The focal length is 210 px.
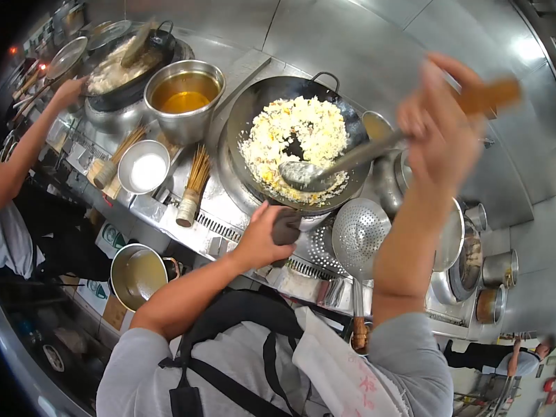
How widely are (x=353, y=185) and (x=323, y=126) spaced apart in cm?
24.3

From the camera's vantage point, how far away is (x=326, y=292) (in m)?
0.600

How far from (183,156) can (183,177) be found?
8.1 cm

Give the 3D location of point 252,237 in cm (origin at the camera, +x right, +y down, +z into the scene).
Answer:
(-4.8, 5.2, 39.1)

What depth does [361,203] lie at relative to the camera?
2.345 ft

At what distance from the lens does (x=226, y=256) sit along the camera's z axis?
0.387m

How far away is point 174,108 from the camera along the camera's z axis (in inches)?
22.69

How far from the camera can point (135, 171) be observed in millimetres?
545

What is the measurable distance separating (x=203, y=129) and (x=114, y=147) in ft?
1.296

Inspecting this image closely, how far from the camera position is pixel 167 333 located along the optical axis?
0.296 m

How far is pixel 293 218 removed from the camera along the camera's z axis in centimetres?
38.3

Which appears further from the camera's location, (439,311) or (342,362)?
(439,311)

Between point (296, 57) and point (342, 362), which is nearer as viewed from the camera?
point (342, 362)

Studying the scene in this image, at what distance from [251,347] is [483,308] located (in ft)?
5.024

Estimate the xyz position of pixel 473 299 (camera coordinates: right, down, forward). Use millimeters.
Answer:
(1240, 590, 841)

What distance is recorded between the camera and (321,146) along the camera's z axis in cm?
68.3

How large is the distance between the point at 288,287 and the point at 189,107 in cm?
64.3

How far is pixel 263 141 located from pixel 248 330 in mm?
517

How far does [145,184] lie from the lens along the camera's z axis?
562mm

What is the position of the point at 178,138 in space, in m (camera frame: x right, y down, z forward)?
(-0.336, -0.232, 0.629)
